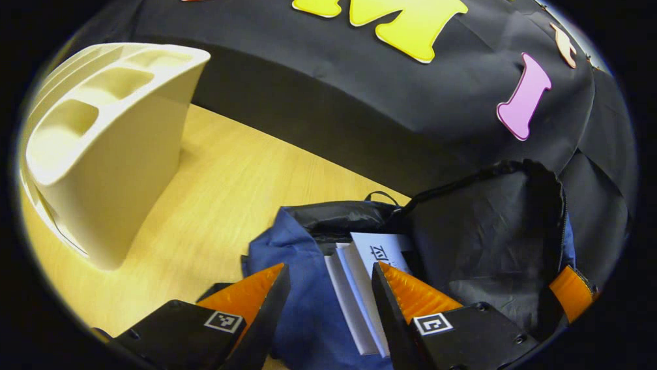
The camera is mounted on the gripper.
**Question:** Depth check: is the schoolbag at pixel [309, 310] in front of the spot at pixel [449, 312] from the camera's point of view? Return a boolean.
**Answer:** False

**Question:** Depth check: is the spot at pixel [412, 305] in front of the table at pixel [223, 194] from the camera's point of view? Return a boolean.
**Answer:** True

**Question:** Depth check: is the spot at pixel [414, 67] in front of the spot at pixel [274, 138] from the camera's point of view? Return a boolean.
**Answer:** True

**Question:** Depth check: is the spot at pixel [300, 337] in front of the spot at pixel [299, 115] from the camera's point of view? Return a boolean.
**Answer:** True

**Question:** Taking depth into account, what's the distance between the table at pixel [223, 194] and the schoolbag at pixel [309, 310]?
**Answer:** 8.0 in.

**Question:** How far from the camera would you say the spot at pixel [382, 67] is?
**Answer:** 13.8 in.

